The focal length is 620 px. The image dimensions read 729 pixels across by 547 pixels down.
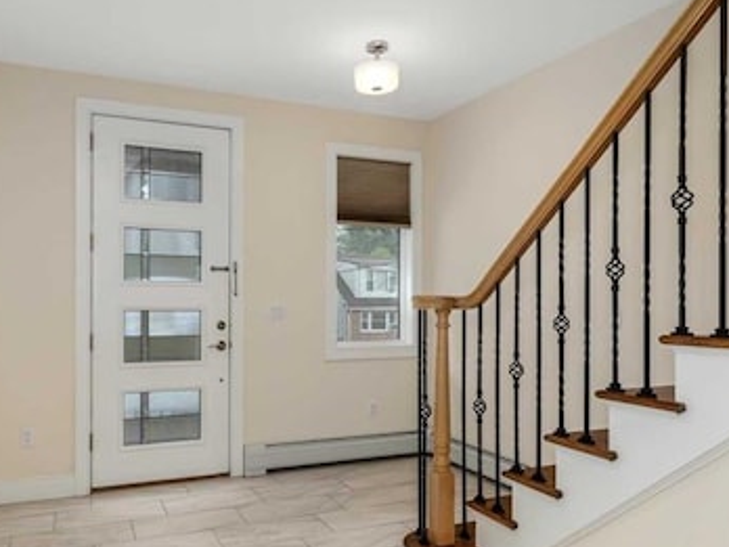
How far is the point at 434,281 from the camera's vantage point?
4.93 m

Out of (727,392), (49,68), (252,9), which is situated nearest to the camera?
(727,392)

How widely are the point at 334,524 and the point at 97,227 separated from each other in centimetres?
234

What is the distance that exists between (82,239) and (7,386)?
3.26 feet

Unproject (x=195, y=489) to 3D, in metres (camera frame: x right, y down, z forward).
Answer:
(-1.10, 1.40, 3.91)

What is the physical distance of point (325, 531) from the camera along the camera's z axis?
128 inches

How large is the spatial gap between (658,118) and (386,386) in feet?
8.63

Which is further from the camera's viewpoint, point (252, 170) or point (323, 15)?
point (252, 170)

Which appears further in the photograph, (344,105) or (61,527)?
(344,105)

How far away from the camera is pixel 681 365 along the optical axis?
188 centimetres

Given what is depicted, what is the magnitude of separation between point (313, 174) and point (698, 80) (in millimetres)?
2468

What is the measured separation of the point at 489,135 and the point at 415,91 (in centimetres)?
59

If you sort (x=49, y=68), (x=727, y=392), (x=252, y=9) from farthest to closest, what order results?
(x=49, y=68) > (x=252, y=9) > (x=727, y=392)

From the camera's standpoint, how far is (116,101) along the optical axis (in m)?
3.95

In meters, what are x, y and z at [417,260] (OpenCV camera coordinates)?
(0.41, -0.09, 5.03)

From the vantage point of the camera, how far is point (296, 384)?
4.48 meters

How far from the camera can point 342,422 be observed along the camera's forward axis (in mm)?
4637

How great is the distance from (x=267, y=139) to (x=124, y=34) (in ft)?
4.27

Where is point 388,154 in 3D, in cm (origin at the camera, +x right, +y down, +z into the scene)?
(17, -92, 493)

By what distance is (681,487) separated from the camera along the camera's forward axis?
1.86m

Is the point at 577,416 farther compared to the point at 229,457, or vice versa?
the point at 229,457

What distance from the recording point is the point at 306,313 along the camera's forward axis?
4.55 metres

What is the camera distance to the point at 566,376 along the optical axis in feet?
12.3
